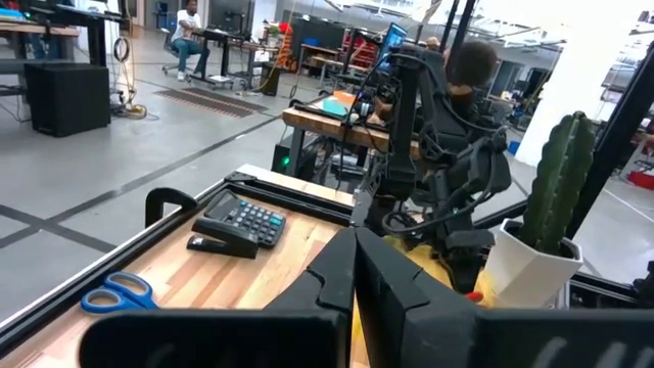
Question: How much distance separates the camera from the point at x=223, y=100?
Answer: ~5.17 m.

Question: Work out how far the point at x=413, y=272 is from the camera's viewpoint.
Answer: ~0.07 m.

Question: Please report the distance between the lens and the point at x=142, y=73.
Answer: ~5.32 m.

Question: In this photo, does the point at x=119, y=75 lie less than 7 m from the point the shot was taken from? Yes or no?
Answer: Yes.

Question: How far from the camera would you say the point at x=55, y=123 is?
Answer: ~2.84 m.

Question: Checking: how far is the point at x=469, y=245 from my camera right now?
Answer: ~0.51 m.

